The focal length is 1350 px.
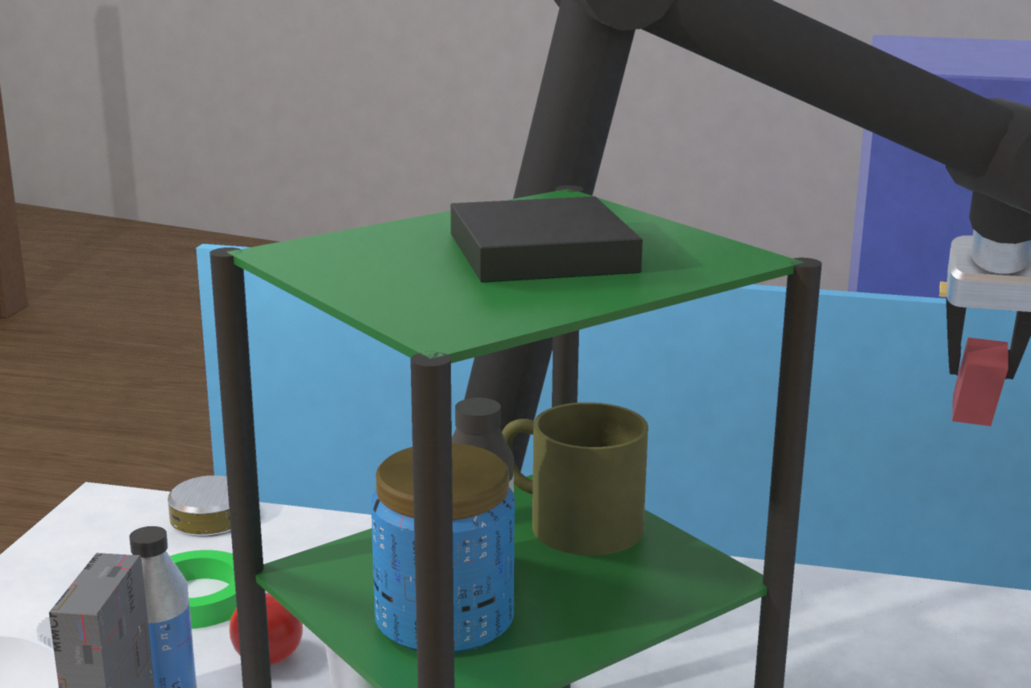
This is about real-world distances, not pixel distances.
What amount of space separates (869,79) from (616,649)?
49.5cm

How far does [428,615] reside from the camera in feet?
2.347

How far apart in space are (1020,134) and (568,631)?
539 mm

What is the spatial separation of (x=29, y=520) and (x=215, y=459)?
4.031ft

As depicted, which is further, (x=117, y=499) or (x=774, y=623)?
(x=117, y=499)

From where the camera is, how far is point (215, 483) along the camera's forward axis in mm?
1482

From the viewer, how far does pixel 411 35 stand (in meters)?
4.496

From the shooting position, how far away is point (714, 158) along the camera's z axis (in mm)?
4188

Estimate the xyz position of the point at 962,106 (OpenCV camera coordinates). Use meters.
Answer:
(0.352, -0.187, 1.063)

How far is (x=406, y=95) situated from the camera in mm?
4578

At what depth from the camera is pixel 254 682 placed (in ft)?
3.101

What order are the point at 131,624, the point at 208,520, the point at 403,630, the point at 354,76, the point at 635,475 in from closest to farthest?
the point at 403,630
the point at 635,475
the point at 131,624
the point at 208,520
the point at 354,76

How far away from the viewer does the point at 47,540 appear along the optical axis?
143.3 cm

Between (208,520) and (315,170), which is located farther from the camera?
(315,170)

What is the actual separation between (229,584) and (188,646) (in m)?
0.172

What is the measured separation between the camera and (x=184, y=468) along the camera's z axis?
3.204 meters

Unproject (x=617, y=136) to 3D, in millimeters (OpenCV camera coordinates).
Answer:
(325, -661, 4302)
